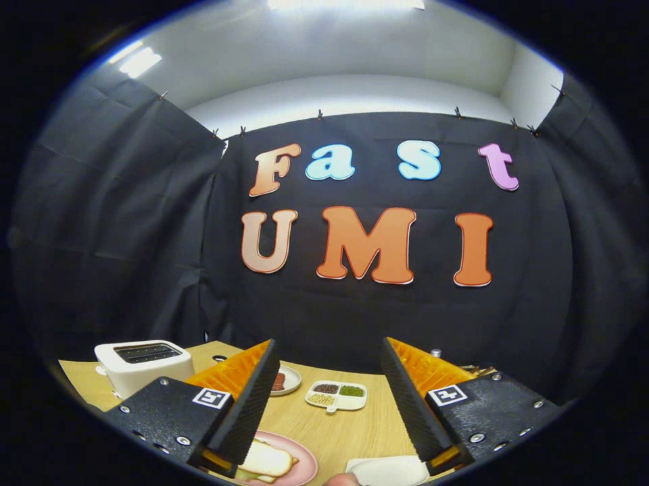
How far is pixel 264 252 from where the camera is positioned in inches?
40.95

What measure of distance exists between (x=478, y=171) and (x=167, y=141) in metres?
1.694

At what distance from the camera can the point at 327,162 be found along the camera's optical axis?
41.90 inches

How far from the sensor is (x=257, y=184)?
3.888 ft

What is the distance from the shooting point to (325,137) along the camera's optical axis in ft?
3.713

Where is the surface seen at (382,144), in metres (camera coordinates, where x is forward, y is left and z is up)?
(0.989, -0.288, 0.571)

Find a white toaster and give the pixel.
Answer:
[143, 364]

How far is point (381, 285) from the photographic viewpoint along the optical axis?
2.646ft

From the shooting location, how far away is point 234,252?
1126 millimetres

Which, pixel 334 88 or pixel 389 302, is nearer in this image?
pixel 389 302

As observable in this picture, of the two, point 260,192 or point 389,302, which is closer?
point 389,302

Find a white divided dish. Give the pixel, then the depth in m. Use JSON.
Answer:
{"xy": [336, 395], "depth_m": 0.453}

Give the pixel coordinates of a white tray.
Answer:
(385, 469)

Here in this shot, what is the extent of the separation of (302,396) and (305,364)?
378mm

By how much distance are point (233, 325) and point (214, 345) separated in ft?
1.018

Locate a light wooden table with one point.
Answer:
(358, 432)

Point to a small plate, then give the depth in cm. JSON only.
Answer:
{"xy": [289, 381], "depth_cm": 53.4}

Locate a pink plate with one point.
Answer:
(301, 469)

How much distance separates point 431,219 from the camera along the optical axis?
2.661ft

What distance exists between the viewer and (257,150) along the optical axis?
4.233ft

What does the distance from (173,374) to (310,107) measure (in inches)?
68.51

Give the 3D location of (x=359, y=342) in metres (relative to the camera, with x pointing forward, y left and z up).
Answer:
(0.768, -0.135, -0.440)
